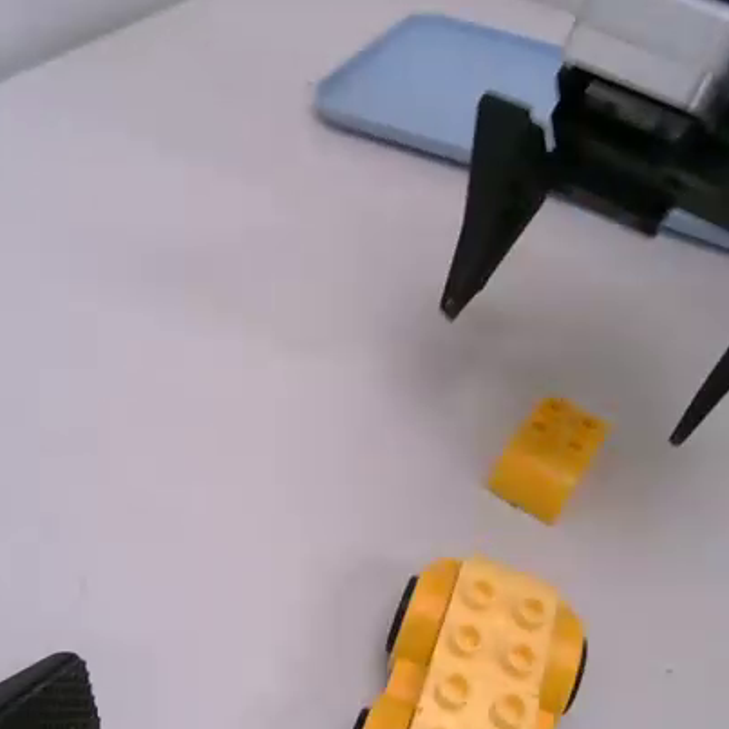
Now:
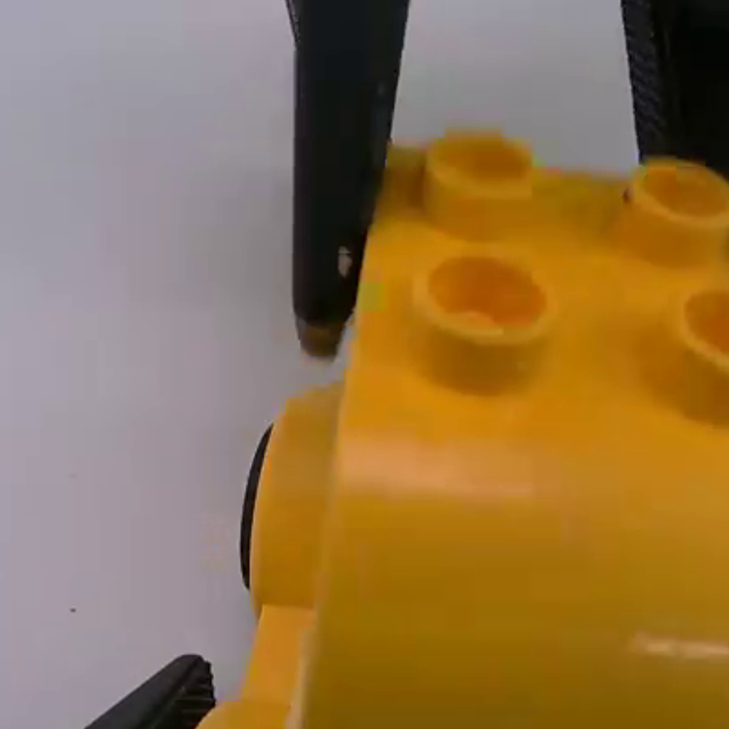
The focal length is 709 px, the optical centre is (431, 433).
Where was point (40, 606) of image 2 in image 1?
[298, 628]
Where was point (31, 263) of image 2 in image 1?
[305, 436]
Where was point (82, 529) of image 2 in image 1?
[320, 595]
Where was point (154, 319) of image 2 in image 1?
[365, 487]
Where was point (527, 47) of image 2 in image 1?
[611, 344]
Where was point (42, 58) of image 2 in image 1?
[318, 292]
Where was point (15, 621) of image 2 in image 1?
[287, 631]
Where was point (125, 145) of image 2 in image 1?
[360, 368]
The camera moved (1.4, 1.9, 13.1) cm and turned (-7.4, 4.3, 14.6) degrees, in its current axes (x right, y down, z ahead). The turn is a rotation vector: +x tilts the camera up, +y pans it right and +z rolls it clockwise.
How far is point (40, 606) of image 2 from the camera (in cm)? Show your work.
Same point in image 1: (298, 628)
Lens distortion: small
Without the rotation = (298, 628) rotated by (7.4, -4.3, -14.6) degrees = (289, 568)
Parallax in x = 289 - 40 = 249 px
Pixels from centre = 289 - 431 = -142 px
Depth = (focal length · move right - pixels from centre · move ahead) / parallax = (709 · 1.4 - (-142) · 13.1) / 249 = (992.6 - (-1860.2)) / 249 = 2852.8 / 249 = 11.5 cm
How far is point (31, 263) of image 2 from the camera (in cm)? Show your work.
Same point in image 1: (305, 436)
Lens distortion: small
Without the rotation = (305, 436) rotated by (7.4, -4.3, -14.6) degrees = (242, 384)
Parallax in x = 242 - 31 = 211 px
Pixels from centre = 242 - 431 = -189 px
Depth = (focal length · move right - pixels from centre · move ahead) / parallax = (709 · 1.4 - (-189) · 13.1) / 211 = (992.6 - (-2475.9)) / 211 = 3468.5 / 211 = 16.4 cm
